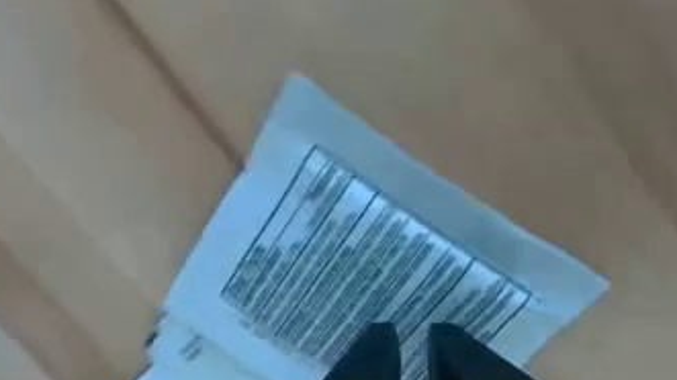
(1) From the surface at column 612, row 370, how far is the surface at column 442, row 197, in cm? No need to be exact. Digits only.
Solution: 4
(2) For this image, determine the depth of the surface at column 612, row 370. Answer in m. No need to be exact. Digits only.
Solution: 0.10
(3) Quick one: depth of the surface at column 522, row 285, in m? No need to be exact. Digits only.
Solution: 0.10
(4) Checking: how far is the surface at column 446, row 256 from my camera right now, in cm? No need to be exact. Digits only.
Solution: 10
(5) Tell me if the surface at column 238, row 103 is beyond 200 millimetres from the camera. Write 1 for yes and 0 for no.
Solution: 0
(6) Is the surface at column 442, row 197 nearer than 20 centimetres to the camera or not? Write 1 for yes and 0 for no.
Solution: 1
